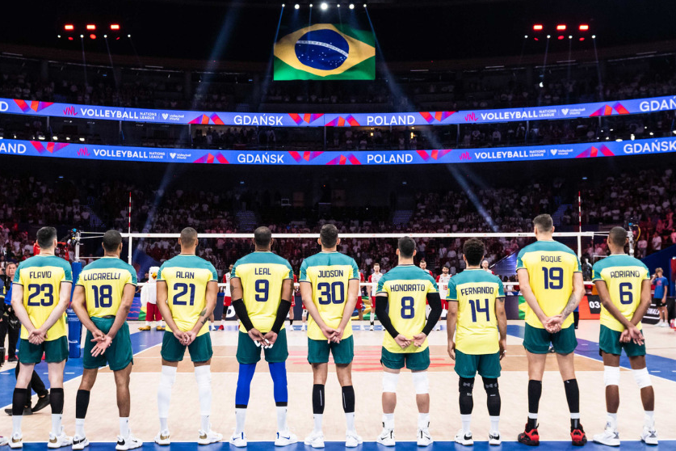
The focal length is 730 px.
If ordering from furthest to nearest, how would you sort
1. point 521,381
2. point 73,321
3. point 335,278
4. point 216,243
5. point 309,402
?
point 216,243, point 73,321, point 521,381, point 309,402, point 335,278

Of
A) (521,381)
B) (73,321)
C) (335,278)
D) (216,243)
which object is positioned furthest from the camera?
(216,243)

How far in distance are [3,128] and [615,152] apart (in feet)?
97.7

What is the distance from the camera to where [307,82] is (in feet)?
140

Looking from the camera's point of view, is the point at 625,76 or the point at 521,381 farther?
the point at 625,76

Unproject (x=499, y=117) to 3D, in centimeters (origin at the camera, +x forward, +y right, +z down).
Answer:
(3736, 806, -539)

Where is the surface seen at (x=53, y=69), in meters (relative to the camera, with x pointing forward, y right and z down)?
(39.49, -15.60, -8.53)

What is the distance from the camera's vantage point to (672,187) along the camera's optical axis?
36.1 meters

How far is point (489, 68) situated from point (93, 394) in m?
34.7

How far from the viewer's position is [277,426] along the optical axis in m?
7.17

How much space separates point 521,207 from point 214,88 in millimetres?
18117

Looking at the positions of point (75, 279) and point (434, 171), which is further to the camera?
point (434, 171)

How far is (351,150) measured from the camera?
38.0 metres

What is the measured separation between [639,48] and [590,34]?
253 cm

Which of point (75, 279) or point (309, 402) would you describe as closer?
point (309, 402)

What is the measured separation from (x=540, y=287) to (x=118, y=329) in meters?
4.07

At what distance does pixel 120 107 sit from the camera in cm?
3616

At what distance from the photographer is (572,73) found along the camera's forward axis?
41.2m

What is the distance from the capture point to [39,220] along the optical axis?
114 feet

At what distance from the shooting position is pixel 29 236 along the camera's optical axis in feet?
109

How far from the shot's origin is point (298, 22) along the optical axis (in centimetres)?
3845

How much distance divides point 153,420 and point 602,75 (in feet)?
125

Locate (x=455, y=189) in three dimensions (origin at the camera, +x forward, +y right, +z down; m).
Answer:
(40.86, 6.43, -1.97)
